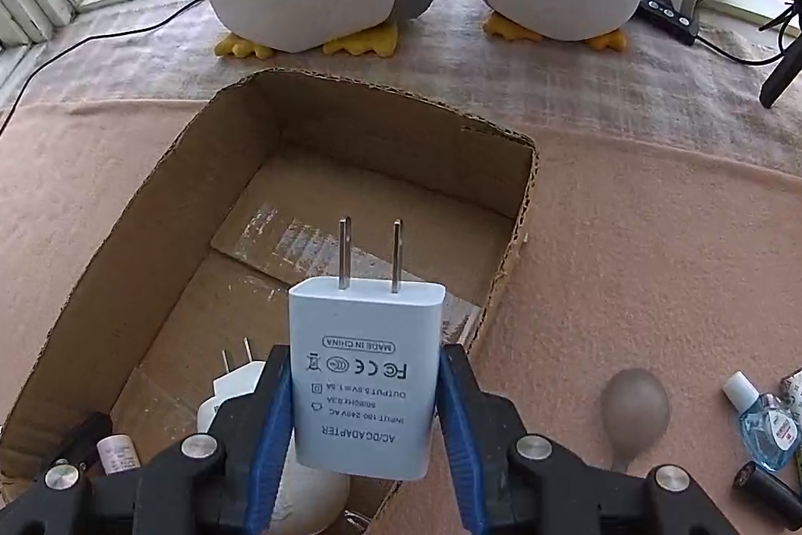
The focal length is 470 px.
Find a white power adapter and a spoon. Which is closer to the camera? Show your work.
White power adapter: pixel (363, 379), depth ≈ 10.2 cm
Spoon: pixel (632, 412), depth ≈ 17.9 cm
Depths: 10.2 < 17.9
Answer: white power adapter
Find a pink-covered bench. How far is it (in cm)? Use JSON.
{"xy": [667, 242], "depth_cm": 21.4}
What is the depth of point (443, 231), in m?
0.24
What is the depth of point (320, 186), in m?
0.27
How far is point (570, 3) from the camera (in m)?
0.26
